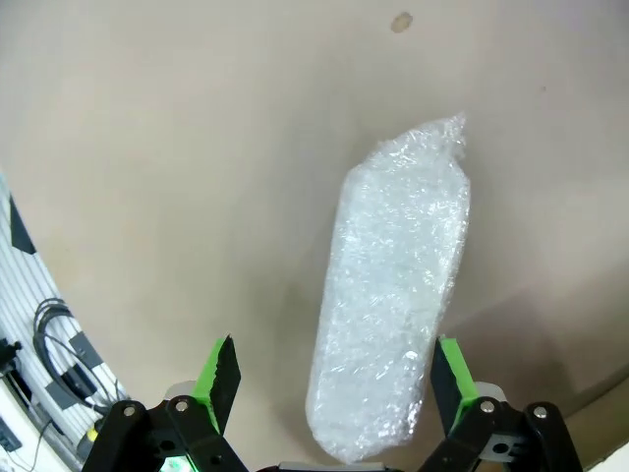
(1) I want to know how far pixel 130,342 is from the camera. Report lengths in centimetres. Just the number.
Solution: 27.3
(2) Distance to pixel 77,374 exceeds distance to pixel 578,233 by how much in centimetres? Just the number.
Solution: 29.3
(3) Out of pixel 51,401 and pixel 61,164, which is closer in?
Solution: pixel 61,164
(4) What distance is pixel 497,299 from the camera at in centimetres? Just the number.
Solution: 21.7
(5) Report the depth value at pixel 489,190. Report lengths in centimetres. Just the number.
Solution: 20.0
